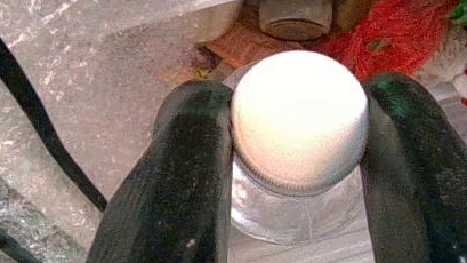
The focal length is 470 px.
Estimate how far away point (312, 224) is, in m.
0.11
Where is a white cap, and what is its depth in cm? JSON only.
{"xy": [298, 105], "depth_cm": 8.8}
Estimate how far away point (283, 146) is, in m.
0.09
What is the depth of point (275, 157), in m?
0.09
